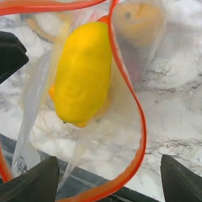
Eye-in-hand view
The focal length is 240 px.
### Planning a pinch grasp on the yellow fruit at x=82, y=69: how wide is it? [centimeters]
6.0 centimeters wide.

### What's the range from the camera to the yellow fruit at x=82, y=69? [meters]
Maybe 0.244 meters.

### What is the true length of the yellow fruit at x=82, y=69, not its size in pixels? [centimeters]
Estimated 11.7 centimeters.

